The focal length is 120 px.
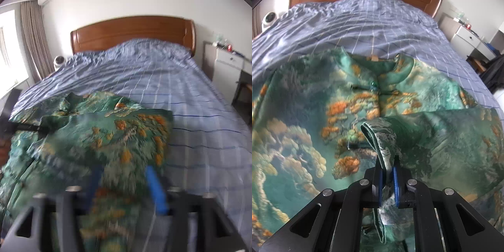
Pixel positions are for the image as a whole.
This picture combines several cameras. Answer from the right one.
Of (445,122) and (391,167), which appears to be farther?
(445,122)

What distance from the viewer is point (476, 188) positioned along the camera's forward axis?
0.104 m

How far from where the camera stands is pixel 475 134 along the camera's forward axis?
0.138 m

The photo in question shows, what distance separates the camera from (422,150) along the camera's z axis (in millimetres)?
125

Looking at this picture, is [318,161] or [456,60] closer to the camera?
[318,161]

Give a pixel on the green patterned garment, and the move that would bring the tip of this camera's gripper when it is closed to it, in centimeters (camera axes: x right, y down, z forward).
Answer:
(296, 120), offset (-11.5, -4.5, 0.0)

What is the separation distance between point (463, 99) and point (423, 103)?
107mm

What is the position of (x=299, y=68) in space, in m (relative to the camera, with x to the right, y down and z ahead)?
(-0.131, -0.094, 0.149)

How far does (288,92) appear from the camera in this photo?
0.438ft

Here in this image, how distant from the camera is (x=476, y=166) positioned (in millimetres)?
117

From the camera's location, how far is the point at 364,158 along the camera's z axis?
134mm

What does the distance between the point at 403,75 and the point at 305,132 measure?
19.0 centimetres

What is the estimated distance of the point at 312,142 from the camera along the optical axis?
0.126 meters

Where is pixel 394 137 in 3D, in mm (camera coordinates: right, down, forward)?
(16, 11, 110)

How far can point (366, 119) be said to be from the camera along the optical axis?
0.511 ft

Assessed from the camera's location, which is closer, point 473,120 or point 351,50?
point 473,120

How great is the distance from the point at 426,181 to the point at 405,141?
0.049 meters

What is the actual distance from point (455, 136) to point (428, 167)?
61 mm
